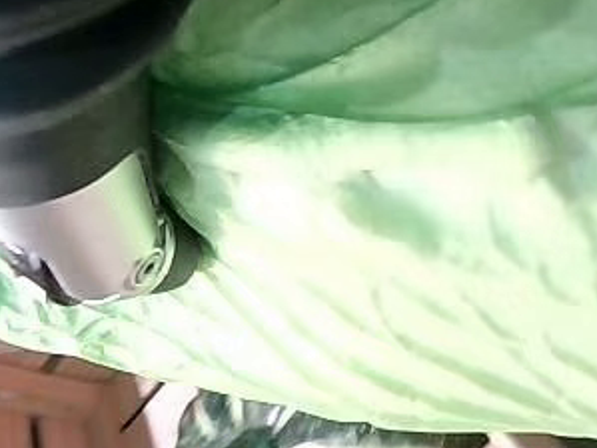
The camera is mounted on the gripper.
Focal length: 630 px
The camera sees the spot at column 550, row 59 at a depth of 76 millimetres.
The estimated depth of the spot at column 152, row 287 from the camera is 100 millimetres.
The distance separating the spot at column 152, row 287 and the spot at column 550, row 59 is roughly 66 millimetres.
